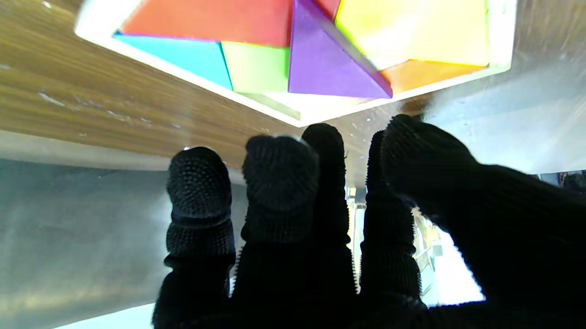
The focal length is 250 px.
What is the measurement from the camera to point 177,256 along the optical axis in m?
0.091

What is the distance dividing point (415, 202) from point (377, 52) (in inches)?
3.42

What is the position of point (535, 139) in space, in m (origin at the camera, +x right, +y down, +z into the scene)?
(0.306, -0.030, 0.319)

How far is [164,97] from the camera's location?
0.187 metres

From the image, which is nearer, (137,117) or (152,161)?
(137,117)

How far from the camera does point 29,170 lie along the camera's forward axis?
0.290 metres

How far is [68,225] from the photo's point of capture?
12.26 inches

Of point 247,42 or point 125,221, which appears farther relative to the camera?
point 125,221

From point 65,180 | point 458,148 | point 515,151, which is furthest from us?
point 515,151

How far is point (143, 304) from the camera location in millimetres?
358

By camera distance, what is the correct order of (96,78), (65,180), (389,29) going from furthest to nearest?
(65,180) > (96,78) > (389,29)

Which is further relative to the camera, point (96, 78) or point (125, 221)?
point (125, 221)

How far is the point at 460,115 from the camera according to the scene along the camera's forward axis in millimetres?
239

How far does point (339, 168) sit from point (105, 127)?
0.845 feet

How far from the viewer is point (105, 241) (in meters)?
0.338

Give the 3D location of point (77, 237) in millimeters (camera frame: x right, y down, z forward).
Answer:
(-283, 96, 316)

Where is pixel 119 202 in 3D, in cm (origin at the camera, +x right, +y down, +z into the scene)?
(-26.1, 5.9, 36.2)

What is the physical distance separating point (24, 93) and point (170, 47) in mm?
154

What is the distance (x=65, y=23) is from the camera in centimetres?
11.7

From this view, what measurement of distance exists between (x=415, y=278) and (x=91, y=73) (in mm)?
216

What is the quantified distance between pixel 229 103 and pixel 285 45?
9.5 cm

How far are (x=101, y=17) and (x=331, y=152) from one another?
10.6 centimetres

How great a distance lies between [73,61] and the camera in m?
0.144
